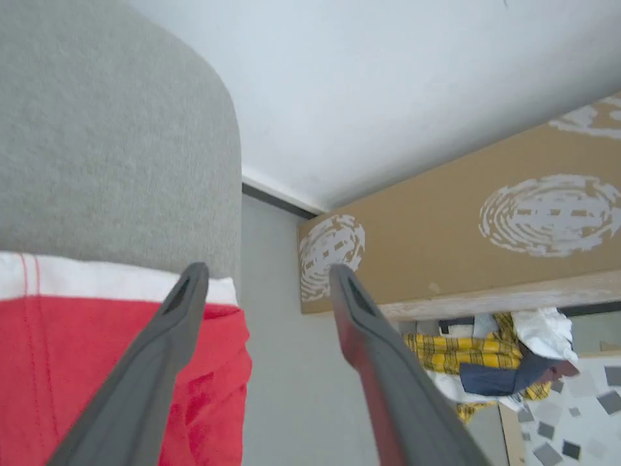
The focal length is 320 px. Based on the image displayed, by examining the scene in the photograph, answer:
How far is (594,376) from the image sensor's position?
58.84 inches

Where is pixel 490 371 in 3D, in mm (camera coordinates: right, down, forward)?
(537, 414, 986)

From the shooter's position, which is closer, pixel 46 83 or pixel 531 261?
pixel 46 83

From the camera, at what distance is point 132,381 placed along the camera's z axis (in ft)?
0.197

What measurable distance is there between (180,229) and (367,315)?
0.585ft

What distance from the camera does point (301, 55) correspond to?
43.2 centimetres

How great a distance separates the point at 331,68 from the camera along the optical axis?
451mm

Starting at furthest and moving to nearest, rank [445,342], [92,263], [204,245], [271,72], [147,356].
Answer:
[445,342] → [271,72] → [204,245] → [92,263] → [147,356]

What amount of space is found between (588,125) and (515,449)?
172.6 centimetres

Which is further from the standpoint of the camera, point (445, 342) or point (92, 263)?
point (445, 342)

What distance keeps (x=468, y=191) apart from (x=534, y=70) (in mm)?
214

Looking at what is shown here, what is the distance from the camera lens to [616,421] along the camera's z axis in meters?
1.399

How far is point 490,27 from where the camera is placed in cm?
41.9

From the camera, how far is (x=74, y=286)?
15.7 cm

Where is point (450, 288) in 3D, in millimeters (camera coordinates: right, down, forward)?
(260, 105, 625)

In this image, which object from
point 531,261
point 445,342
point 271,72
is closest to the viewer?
point 271,72

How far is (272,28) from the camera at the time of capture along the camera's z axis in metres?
0.401

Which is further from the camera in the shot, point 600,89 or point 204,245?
point 600,89

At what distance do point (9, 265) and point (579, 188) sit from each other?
682 mm

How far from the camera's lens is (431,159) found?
625mm

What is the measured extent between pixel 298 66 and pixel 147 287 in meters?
0.371

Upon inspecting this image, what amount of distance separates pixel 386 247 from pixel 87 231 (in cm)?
62.6

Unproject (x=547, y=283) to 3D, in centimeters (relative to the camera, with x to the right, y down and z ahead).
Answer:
(37.7, 8.1, 54.6)
